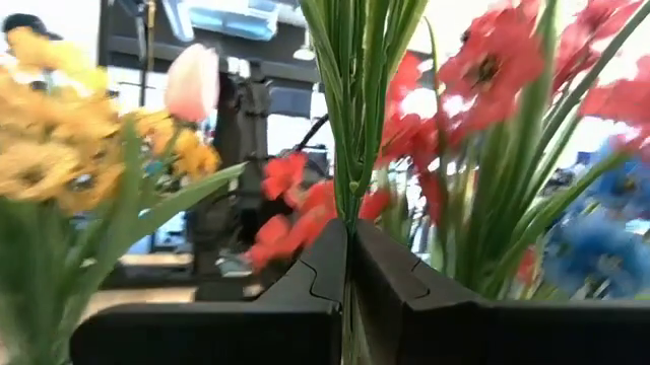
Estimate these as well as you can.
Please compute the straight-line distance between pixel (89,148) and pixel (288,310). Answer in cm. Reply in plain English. About 19.2 cm apart.
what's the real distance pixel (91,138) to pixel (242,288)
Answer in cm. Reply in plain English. It's about 49.3 cm.
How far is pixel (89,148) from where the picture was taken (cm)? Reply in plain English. The depth is 17.8 cm.
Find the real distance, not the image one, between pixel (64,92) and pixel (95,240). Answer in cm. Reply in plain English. 8.7 cm
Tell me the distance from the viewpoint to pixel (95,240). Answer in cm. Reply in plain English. Its depth is about 19.8 cm.
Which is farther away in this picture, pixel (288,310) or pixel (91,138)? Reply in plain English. Pixel (91,138) is further.
